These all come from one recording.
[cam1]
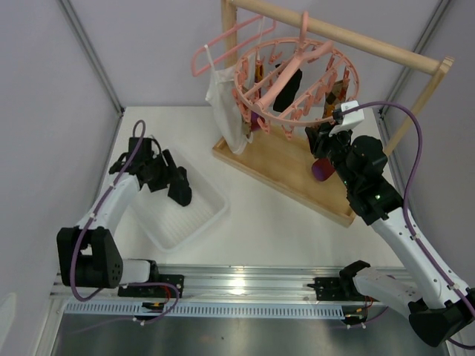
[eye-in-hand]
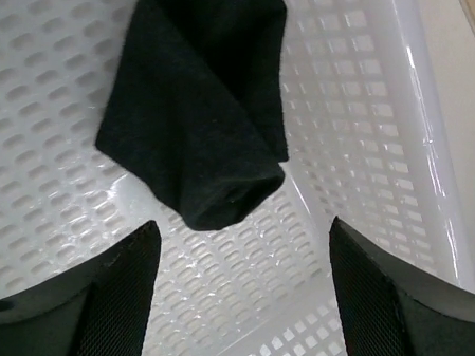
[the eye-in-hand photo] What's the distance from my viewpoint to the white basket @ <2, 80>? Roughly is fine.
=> Roughly 195 mm.
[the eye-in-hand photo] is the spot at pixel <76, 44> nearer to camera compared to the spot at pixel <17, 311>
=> No.
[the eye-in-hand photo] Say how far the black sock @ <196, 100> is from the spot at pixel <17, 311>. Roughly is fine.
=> Roughly 140 mm.
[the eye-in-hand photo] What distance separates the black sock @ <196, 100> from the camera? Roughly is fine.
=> Roughly 196 mm.
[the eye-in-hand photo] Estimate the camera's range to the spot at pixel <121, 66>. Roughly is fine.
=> Roughly 196 mm.
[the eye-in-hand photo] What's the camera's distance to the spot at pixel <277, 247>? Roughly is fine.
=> Roughly 289 mm.
